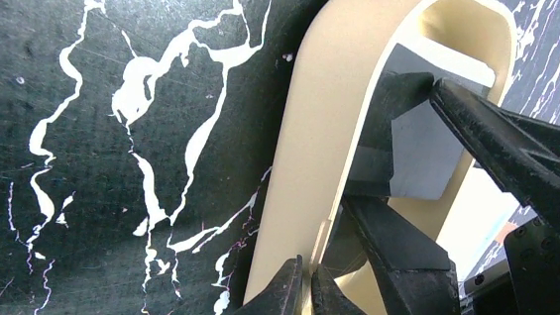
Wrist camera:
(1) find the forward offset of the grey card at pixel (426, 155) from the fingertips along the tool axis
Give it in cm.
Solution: 5.4 centimeters
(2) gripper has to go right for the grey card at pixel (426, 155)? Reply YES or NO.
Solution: YES
